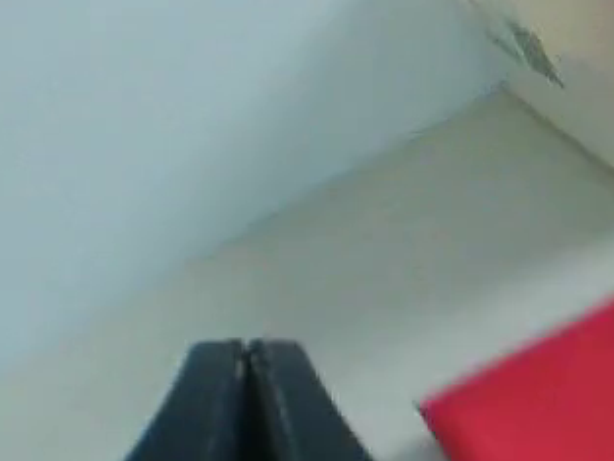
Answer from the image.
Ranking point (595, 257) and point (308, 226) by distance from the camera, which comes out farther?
point (308, 226)
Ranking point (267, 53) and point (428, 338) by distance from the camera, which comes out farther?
point (267, 53)
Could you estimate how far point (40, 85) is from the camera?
about 637 millimetres
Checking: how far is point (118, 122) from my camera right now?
about 659 millimetres
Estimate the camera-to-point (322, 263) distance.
about 624 millimetres
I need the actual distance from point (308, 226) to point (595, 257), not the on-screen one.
about 227 millimetres
